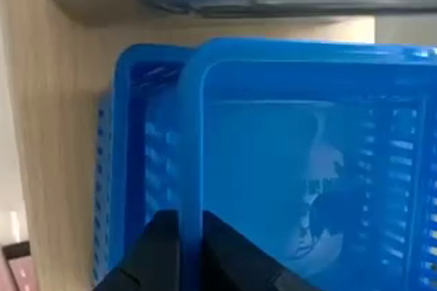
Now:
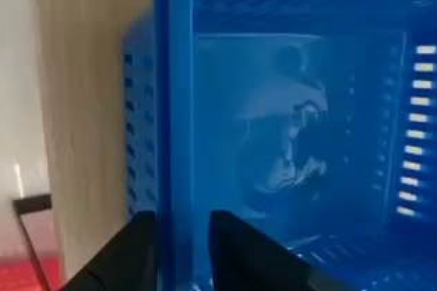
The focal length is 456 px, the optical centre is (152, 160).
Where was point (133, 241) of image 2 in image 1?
on the gripper
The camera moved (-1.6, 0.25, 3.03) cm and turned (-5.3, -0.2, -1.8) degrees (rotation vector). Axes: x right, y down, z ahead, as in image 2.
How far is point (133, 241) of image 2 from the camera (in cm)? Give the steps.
Same point in image 1: it moves with the camera, so can't triangulate
Depth ≈ 8.7 cm
